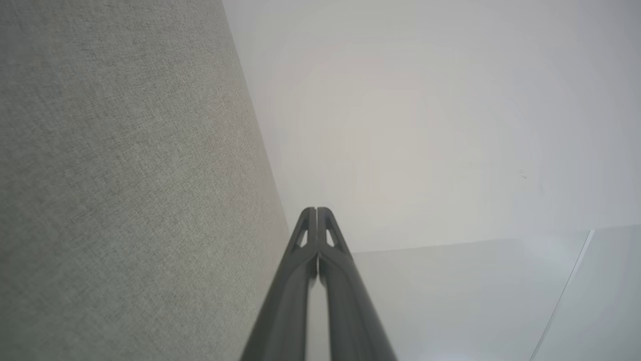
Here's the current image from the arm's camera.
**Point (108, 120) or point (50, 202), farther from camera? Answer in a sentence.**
That would be point (108, 120).

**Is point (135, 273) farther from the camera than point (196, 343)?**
no

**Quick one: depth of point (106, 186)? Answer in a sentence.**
That's 14.8 cm.

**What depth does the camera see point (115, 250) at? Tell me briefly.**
Maybe 14.9 cm.

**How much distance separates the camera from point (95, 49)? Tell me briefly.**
Roughly 14.7 cm from the viewpoint.

